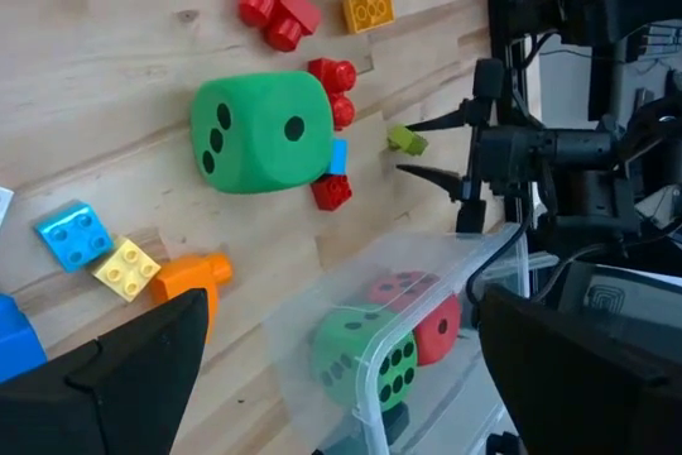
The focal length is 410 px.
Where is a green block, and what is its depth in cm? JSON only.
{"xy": [263, 121], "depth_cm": 26.2}
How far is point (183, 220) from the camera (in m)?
0.318
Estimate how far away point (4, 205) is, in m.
0.224
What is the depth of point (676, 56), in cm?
110.8
